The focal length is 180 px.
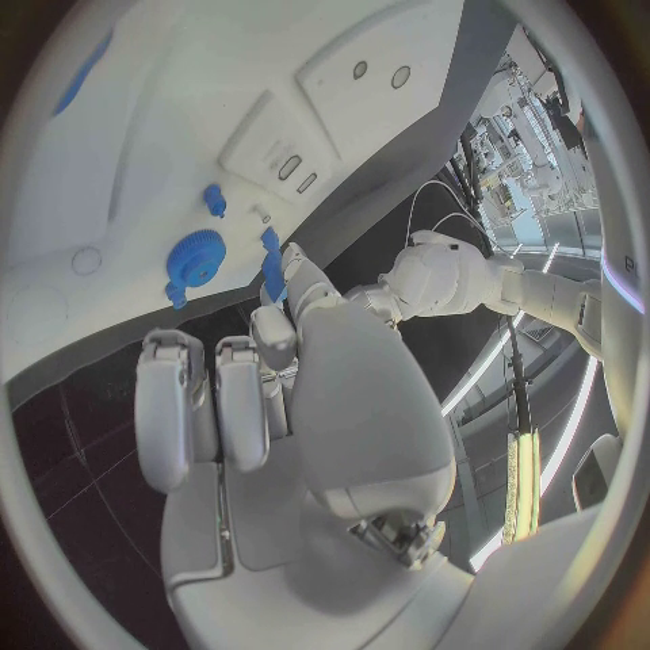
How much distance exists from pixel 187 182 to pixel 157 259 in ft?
0.214

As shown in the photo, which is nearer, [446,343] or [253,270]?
[253,270]

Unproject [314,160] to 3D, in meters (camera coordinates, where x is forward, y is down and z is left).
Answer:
(0.146, -0.124, 0.003)

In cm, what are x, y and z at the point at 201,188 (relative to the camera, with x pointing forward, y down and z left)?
(10.1, -7.7, 8.4)

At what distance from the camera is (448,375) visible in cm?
102.8

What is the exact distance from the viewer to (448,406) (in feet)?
5.986

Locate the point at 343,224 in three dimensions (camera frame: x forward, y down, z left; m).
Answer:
(0.387, -0.182, -0.056)

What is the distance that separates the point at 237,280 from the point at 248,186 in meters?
0.168

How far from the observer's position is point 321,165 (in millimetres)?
159

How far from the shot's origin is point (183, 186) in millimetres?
87

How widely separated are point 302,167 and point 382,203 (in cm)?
35.8

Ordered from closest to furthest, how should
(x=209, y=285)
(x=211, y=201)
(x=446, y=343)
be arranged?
(x=211, y=201)
(x=209, y=285)
(x=446, y=343)

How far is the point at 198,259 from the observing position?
0.451 ft

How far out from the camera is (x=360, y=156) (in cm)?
18.3

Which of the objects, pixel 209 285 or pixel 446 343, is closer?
pixel 209 285

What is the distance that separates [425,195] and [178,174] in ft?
2.389

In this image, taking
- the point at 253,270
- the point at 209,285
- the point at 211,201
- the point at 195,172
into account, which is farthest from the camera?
the point at 253,270

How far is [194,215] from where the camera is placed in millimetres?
115

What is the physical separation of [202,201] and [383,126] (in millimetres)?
191

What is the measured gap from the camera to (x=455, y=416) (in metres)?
2.197

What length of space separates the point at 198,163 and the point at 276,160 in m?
0.061

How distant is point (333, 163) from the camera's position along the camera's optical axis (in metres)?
0.169

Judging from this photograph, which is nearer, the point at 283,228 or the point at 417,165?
the point at 283,228
